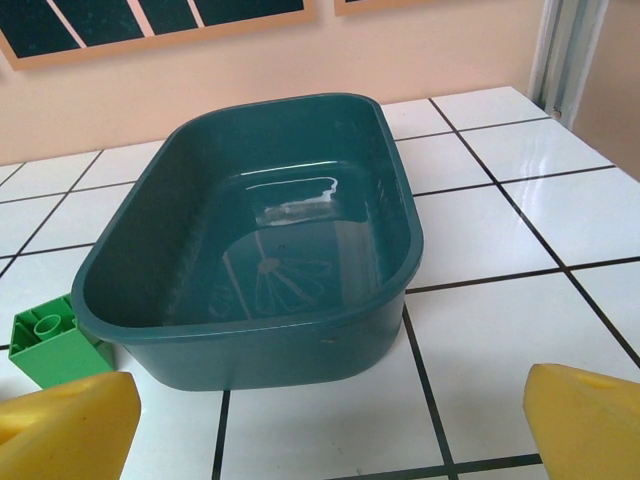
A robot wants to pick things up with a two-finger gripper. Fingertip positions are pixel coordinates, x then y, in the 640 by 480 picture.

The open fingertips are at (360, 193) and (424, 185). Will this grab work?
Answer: Yes

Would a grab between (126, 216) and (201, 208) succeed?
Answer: Yes

